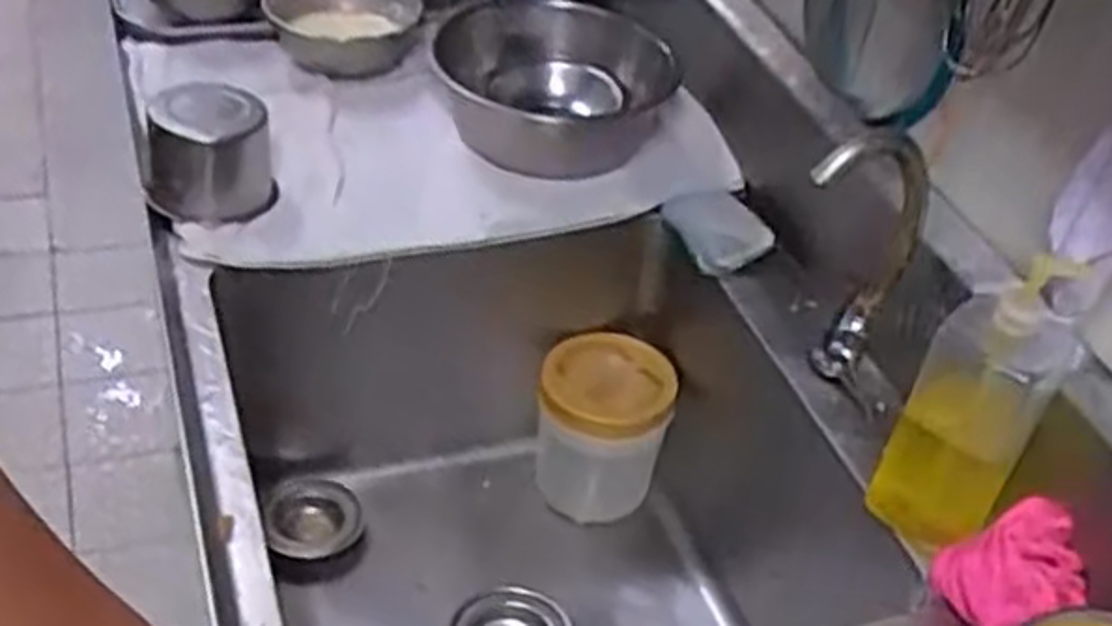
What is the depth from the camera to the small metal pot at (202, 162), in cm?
107.0
